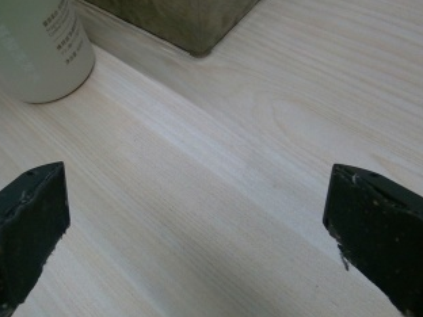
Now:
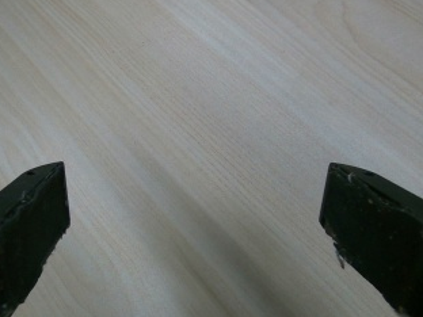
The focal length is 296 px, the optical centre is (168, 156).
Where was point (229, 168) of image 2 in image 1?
[198, 250]
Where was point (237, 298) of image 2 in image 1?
out of view
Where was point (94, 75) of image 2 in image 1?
[74, 174]
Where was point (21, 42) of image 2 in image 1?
[7, 148]
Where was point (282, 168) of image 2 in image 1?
[243, 246]
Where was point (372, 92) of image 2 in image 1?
[305, 175]
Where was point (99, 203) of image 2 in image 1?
[82, 295]
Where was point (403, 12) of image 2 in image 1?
[316, 113]
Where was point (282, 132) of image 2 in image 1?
[239, 213]
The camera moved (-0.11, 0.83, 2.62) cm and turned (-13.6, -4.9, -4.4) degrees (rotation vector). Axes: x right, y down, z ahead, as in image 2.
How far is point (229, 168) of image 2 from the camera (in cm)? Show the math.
Match in image 1: (198, 250)
Lens distortion: small
With the camera's turn undone = (198, 250) rotated by (13.6, 4.9, 4.4) degrees = (218, 180)
Parallax in y = 180 - 168 = 12 px
Pixels from centre = 180 - 156 = 24 px
Depth = (focal length * move down - pixels from centre * move ahead) / parallax = (296 * 0.83 - 24 * 2.62) / 12 = (245.68 - 62.88) / 12 = 182.8 / 12 = 15.2 cm
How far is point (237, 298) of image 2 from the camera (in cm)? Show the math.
Match in image 1: out of view, so can't triangulate
Depth by eye ~ 13.1 cm
